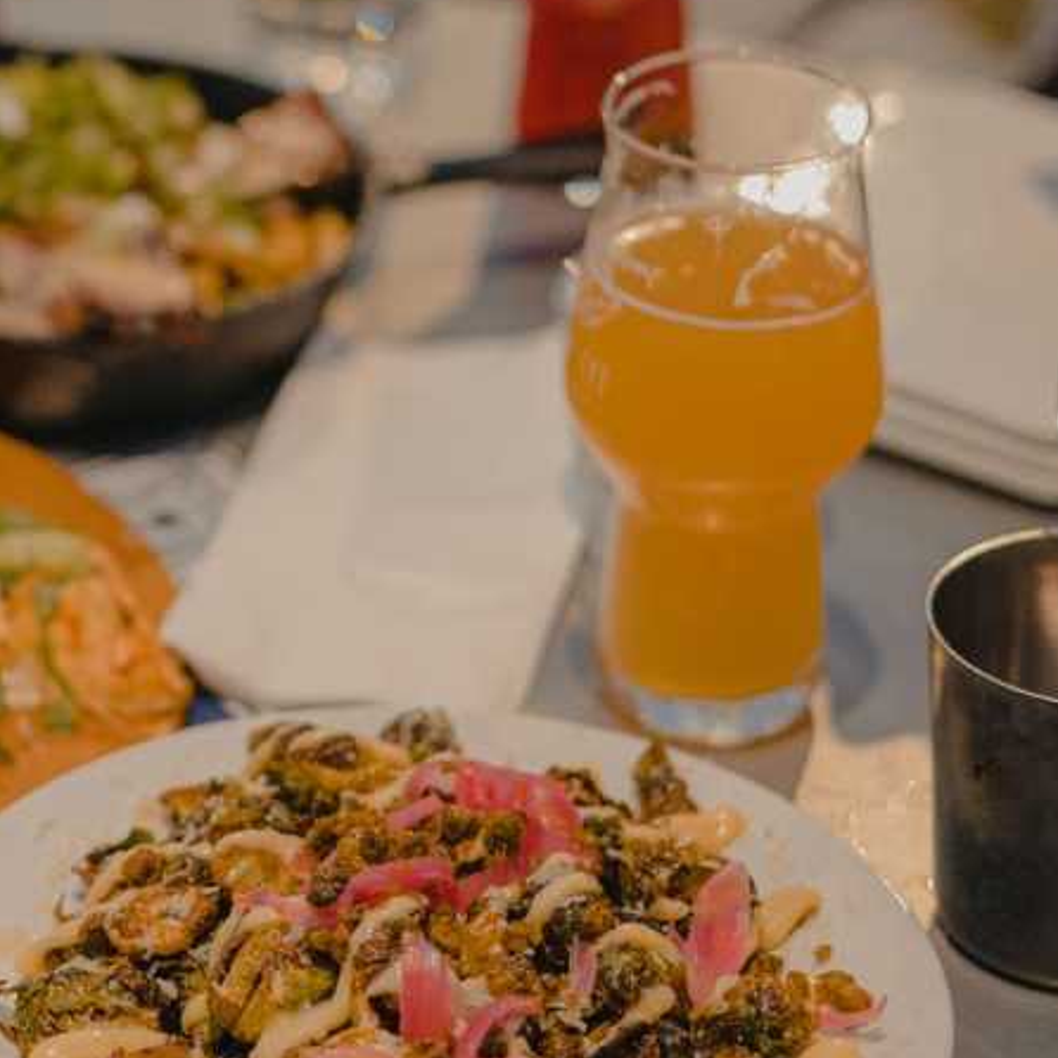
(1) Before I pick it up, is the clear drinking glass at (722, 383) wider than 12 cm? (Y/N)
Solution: N
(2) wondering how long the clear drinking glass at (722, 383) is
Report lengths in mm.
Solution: Best guess, 159 mm.
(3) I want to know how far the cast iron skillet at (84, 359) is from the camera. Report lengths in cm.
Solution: About 118.4 cm.
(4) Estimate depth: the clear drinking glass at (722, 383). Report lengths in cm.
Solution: Estimated at 104.5 cm.
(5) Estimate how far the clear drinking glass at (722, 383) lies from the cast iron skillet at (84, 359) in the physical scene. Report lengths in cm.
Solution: About 19.9 cm, straight-line.
